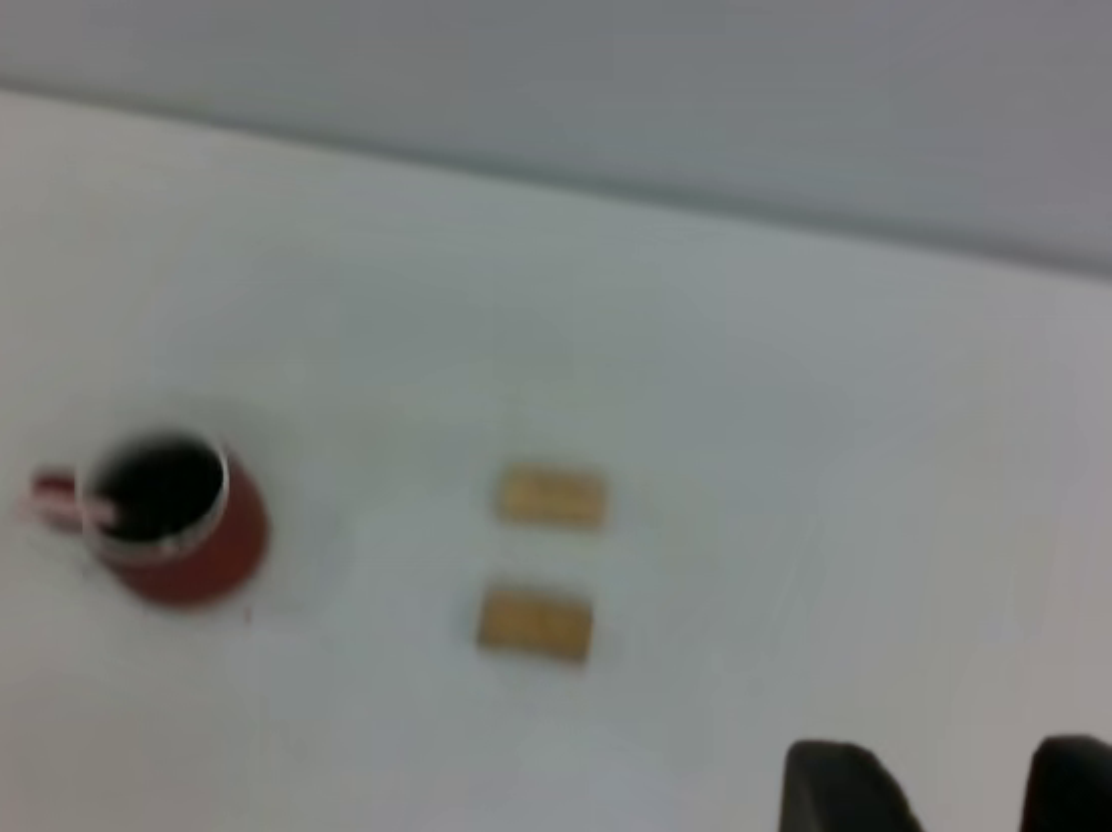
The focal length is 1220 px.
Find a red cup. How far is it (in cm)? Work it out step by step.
Position in the image: (167, 511)
Endpoints: (89, 547), (257, 491)
Size in pixels = √((257 − 89)² + (547 − 491)²) = 177 px
Actual size ≈ 10.2 cm
Distance = focal length × actual size / size in pixels = 1220 × 10.2 / 177 = 70.3 cm
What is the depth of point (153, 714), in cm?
68.3
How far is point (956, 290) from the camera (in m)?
0.799
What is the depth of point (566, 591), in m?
0.712
